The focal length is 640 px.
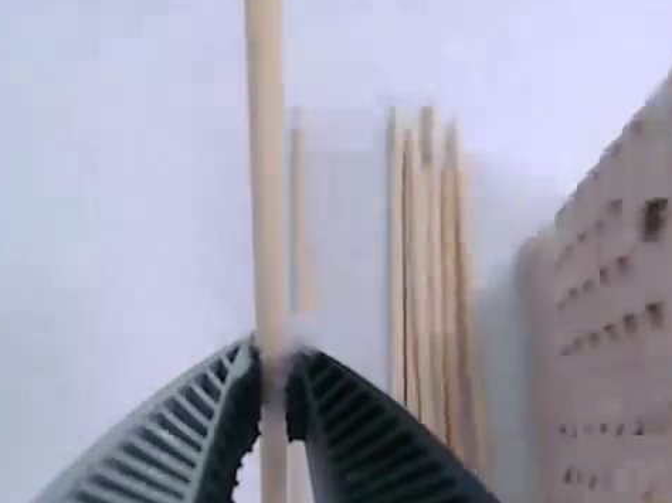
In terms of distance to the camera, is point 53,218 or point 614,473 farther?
point 53,218

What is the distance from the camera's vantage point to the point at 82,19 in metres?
0.341

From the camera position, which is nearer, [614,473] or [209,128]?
[614,473]

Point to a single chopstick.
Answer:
(265, 114)

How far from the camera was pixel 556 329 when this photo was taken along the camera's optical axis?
0.241m

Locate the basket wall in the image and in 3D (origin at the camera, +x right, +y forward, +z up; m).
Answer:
[618,370], at (0.076, 0.178, -0.032)

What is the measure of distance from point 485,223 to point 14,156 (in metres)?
0.241

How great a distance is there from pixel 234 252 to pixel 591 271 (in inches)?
6.52

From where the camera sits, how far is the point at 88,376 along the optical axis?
0.969 feet

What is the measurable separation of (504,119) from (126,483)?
0.266m

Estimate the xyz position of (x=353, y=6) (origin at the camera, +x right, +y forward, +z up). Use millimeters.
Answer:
(9, 329, 126)

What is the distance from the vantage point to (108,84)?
13.06 inches

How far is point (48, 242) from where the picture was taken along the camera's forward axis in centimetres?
31.4

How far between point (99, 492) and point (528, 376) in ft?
0.744

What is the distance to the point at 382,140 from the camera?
0.314 m

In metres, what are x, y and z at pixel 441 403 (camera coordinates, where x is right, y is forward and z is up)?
(0.045, 0.277, -0.065)

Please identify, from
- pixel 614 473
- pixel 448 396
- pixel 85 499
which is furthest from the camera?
pixel 448 396

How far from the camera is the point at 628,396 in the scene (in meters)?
0.171

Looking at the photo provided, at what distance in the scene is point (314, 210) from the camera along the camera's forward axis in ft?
1.012
